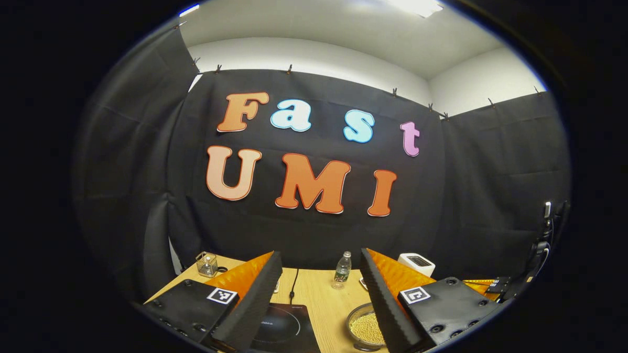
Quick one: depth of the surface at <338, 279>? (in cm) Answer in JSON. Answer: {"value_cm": 59.6}
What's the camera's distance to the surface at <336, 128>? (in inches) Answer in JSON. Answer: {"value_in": 35.5}
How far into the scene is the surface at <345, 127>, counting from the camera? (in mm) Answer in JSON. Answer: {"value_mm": 906}
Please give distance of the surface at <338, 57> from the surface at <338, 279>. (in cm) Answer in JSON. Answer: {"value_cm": 218.7}
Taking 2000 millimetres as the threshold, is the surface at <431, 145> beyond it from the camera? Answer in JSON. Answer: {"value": false}
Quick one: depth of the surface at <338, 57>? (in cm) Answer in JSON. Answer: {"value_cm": 141.7}
